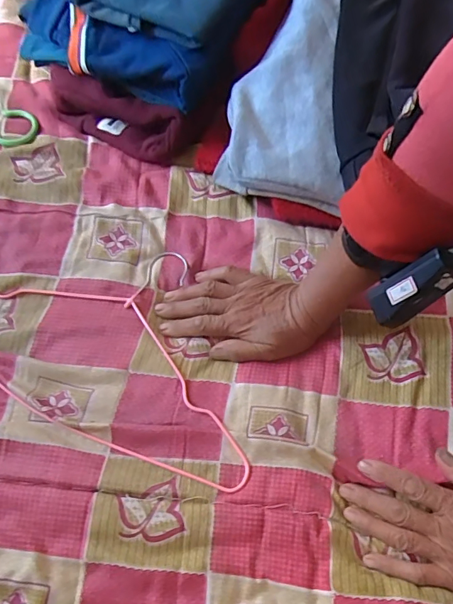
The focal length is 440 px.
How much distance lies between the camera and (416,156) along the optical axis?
11.54 inches

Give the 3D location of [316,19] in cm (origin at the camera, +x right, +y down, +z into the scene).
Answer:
(9.7, -29.6, 54.1)

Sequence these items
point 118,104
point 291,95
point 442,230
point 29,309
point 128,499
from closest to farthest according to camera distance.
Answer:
point 442,230, point 128,499, point 29,309, point 291,95, point 118,104

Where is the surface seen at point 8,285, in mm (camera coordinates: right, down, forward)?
(-228, -13, 474)

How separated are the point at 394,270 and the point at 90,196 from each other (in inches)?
13.72

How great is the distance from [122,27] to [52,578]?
1.792 feet

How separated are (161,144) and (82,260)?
170mm

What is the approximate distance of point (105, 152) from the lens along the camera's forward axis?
57.3 centimetres

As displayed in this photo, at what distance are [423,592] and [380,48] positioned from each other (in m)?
0.532

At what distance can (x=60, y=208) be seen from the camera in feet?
1.729

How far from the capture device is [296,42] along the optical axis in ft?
1.729

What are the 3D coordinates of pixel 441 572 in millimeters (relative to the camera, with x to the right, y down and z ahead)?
(169, 213, 318)

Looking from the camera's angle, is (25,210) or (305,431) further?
(25,210)

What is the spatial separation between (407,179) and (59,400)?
1.114 ft

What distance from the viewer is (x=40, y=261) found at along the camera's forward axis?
488mm

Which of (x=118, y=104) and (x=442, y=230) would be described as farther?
(x=118, y=104)

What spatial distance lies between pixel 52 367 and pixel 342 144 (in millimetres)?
355

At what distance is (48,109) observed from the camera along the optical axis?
0.592 metres

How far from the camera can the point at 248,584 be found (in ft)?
1.070

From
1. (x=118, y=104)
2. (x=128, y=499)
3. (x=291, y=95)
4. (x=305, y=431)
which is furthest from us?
(x=118, y=104)

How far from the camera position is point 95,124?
0.578 metres

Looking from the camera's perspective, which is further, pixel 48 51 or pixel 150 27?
pixel 48 51

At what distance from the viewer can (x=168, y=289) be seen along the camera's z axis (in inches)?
19.34
